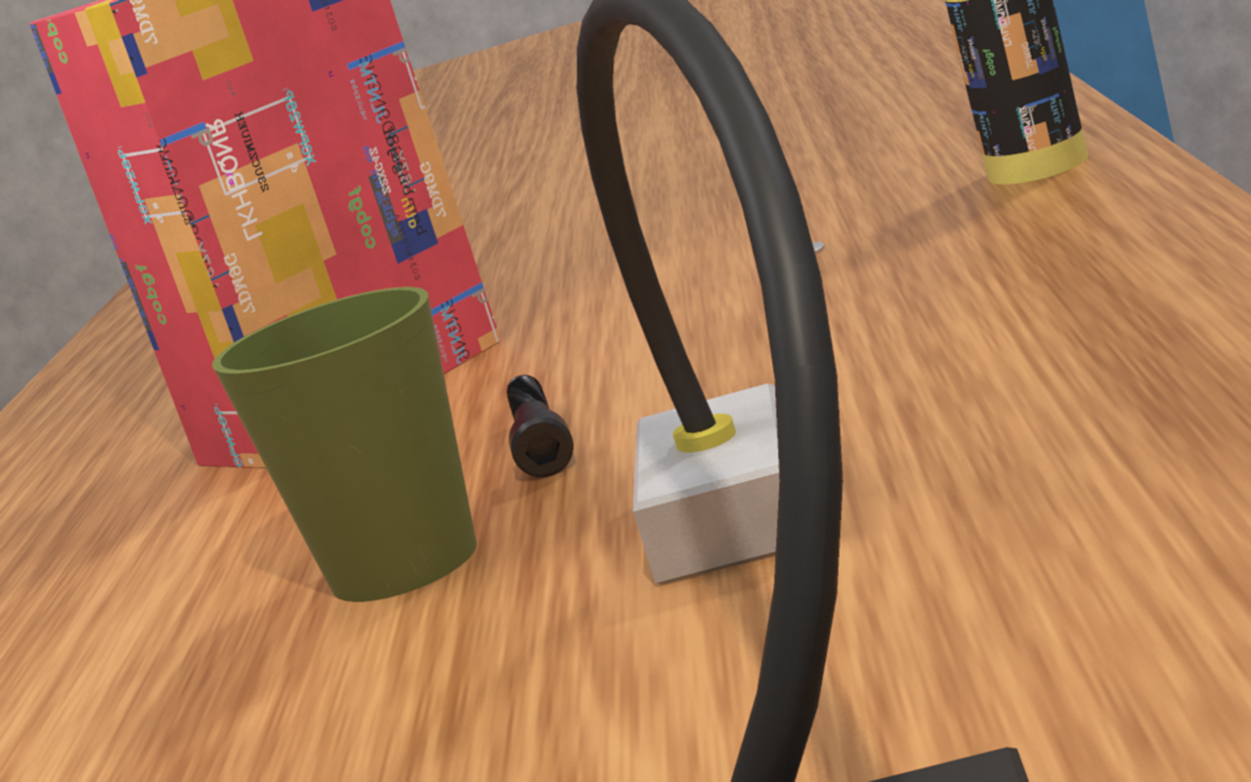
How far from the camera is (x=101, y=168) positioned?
0.888m

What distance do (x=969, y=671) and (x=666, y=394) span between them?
1.064 ft

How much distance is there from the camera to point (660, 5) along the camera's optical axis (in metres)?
0.426

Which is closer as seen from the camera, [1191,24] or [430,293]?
[430,293]

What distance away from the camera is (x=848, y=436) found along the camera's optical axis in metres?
0.722

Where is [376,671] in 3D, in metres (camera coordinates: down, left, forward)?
(0.092, 0.081, 0.644)

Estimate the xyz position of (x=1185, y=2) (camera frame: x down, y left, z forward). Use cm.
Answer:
(-71.6, -103.2, 362.9)

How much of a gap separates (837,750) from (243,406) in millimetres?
272

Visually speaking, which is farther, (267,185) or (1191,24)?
(1191,24)

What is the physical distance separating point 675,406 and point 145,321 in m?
0.351

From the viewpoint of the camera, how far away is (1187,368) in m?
0.688

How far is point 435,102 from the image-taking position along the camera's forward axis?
1950 mm

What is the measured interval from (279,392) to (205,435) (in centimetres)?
26.7

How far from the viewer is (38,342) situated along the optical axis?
3.213m

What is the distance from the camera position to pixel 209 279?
2.851 ft

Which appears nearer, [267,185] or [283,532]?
[283,532]

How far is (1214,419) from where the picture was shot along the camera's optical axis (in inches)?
25.12

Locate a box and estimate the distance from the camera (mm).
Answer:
(259,177), 888 mm
